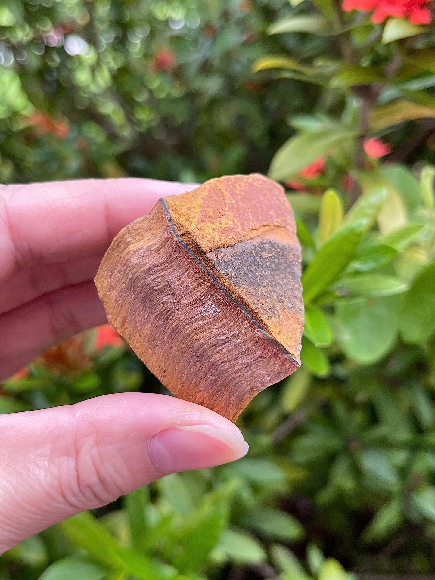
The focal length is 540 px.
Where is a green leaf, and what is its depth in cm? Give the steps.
Pixel: (306, 151)
Endpoints: (269, 170), (348, 129)
Size in the image = √((348 − 269)² + (170 − 129)²) = 89 px
Real size ≈ 5.0 cm
Depth = focal length × real size ÷ size in the image = 540 × 5.0 ÷ 89 = 30.3 cm
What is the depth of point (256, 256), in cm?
21.5
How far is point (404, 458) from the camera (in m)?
0.36
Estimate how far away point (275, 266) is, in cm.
21.9
